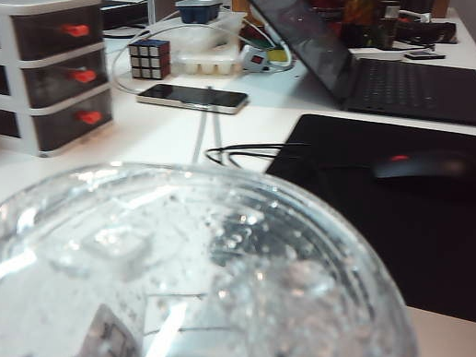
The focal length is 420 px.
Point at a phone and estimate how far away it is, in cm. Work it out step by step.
Pixel: (210, 100)
Edges: (144, 91), (245, 104)
Size in the image = sqrt((245 - 144)^2 + (104 - 91)^2) = 102 px
Real size: about 16.3 cm
Depth = focal length * real size / size in the image = 420 * 16.3 / 102 = 67.1 cm
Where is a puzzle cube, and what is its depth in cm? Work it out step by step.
Pixel: (148, 53)
Edges: (130, 59), (169, 59)
Size in the image = 169 - 130 = 39 px
Real size: about 6.9 cm
Depth = focal length * real size / size in the image = 420 * 6.9 / 39 = 74.3 cm
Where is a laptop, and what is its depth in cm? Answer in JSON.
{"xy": [369, 86], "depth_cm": 68.8}
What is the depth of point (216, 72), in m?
0.778
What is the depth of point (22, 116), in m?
0.447
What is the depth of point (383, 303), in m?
0.255
